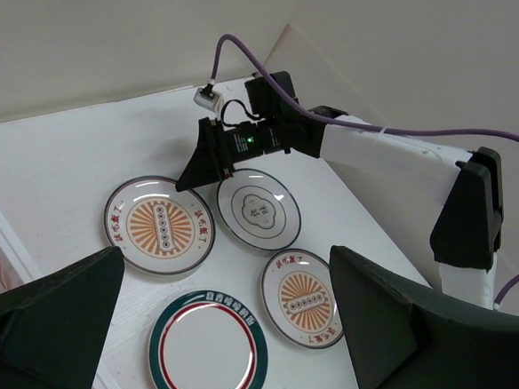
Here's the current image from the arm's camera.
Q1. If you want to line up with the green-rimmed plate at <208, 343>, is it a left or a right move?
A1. Left

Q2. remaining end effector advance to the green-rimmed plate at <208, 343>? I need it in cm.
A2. 9.0 cm

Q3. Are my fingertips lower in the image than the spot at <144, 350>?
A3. No

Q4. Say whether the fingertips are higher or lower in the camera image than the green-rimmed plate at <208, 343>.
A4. Higher

